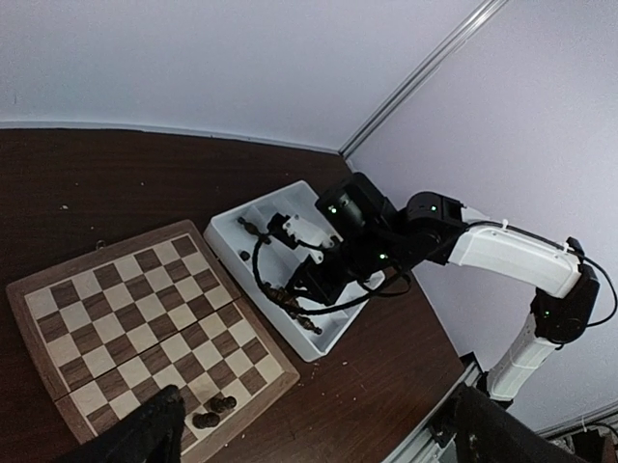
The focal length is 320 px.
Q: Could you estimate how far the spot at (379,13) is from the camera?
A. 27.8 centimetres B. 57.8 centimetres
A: B
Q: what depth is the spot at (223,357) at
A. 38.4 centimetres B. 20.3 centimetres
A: A
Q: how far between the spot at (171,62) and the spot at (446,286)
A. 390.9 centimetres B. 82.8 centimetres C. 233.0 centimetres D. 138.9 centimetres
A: B
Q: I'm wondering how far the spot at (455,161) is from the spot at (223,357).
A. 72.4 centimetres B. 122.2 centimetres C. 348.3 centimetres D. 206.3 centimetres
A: A
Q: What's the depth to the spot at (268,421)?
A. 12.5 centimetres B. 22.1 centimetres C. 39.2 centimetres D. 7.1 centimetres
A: C
